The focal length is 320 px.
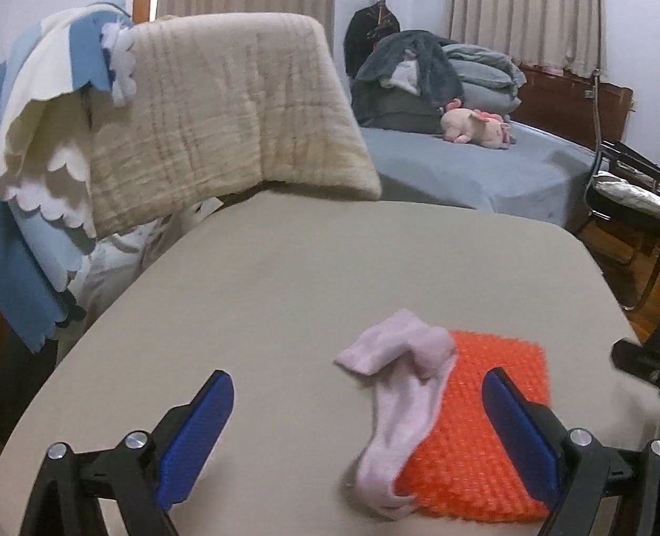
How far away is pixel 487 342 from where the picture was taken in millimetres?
224

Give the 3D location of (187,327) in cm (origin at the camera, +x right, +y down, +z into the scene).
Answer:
(-12.9, 5.2, 26.6)

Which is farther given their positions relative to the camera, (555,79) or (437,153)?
(555,79)

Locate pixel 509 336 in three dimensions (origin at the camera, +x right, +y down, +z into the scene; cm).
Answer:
(15.9, 6.0, 24.9)

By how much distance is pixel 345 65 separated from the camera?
251.4cm

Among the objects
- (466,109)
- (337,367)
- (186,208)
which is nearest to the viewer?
(337,367)

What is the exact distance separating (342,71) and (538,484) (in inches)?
120.72

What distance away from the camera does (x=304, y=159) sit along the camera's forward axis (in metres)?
0.464

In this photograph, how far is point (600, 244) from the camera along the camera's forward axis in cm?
141.5

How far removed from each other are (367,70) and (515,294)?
4.475ft

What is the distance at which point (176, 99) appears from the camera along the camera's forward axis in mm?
335

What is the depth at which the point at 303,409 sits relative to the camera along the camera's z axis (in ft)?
0.664

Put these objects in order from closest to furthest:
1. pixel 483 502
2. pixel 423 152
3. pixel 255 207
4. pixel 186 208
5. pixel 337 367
pixel 483 502 < pixel 337 367 < pixel 186 208 < pixel 255 207 < pixel 423 152

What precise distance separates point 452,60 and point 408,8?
203.6cm

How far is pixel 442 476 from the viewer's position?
0.132 meters

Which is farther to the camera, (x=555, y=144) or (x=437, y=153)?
(x=555, y=144)

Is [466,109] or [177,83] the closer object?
[177,83]

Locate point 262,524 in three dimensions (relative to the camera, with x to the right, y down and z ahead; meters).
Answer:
(-0.041, 0.142, 0.135)

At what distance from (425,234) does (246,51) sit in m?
0.349

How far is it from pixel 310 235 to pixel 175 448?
34.0cm

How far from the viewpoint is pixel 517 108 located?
208.3 cm

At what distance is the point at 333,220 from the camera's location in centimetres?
42.8

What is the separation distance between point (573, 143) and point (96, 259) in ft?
9.897
